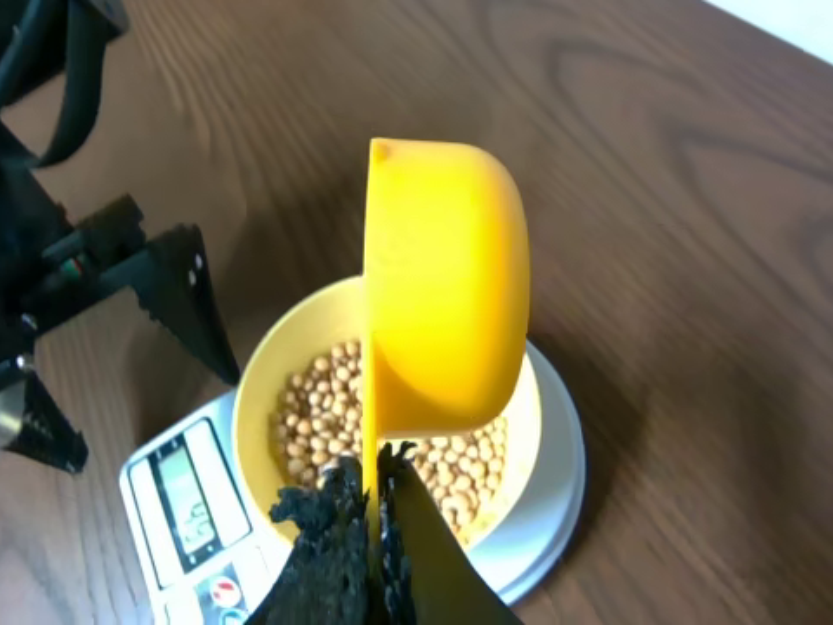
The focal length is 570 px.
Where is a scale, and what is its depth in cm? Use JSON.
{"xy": [214, 554], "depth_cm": 26.5}
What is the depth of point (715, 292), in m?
0.29
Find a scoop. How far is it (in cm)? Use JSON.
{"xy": [446, 240], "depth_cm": 9.3}
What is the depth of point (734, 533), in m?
0.24
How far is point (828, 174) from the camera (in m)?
0.31
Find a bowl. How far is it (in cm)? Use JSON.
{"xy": [321, 322], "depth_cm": 24.8}
